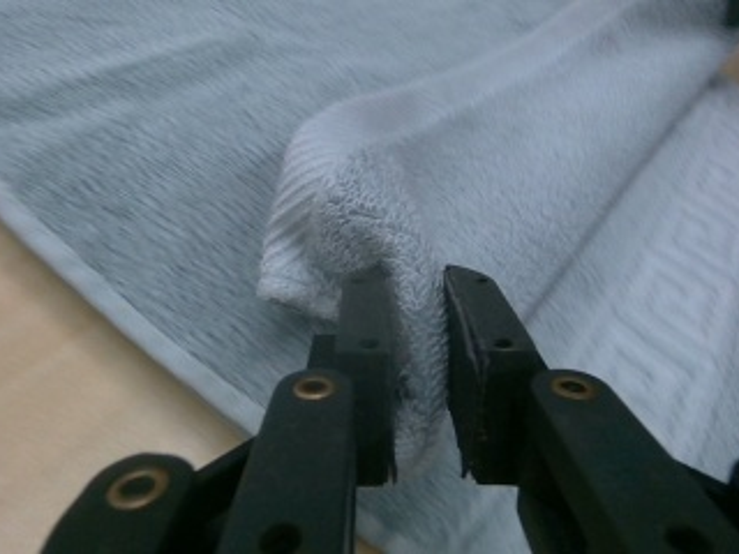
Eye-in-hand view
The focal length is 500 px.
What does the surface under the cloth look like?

It is a smooth, light tan surface that looks like pale wood.

what is distance of the spot at (x=509, y=213) to the camera
Report lengths in millimetres. Number only.

193

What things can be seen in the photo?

A pale blue-grey towel on a light tan surface, and the black jaws of a gripper.

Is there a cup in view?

No, there is no cup.

